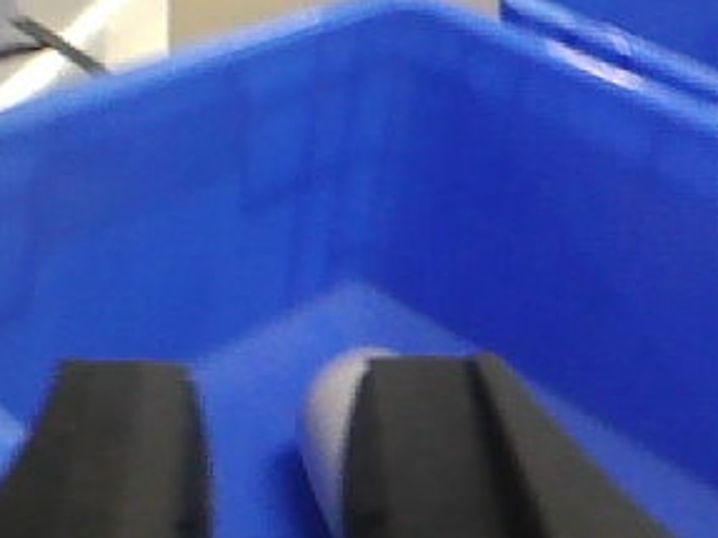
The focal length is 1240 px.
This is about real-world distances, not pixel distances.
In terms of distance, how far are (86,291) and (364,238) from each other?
0.170 m

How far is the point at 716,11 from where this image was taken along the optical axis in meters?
0.731

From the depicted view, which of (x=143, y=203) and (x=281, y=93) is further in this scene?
(x=281, y=93)

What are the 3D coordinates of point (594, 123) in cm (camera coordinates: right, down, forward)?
(9.4, -5.8, 49.9)

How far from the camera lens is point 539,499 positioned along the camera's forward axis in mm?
92

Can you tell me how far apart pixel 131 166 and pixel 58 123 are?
4.4cm

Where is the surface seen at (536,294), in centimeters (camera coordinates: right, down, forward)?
(7.7, 1.0, 55.1)

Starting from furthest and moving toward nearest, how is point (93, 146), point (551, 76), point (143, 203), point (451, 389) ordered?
1. point (551, 76)
2. point (143, 203)
3. point (93, 146)
4. point (451, 389)

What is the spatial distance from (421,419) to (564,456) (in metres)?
0.013

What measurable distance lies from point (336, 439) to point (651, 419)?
159mm

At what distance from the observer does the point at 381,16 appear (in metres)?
0.529

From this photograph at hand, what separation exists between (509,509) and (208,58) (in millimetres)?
383

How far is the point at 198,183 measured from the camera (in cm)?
49.0

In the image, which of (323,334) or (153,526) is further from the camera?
(323,334)

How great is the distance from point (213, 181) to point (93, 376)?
39.0cm

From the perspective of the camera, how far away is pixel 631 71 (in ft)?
1.742

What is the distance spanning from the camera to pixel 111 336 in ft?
1.615

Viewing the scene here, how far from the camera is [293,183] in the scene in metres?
0.540

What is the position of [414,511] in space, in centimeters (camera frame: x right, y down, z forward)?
(0.4, 1.8, 9.7)

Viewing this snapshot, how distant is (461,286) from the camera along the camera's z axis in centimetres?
57.8

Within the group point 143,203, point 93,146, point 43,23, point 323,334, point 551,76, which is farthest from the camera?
point 43,23

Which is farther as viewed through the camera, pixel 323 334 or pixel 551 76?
pixel 323 334

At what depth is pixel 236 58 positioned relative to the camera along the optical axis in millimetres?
474
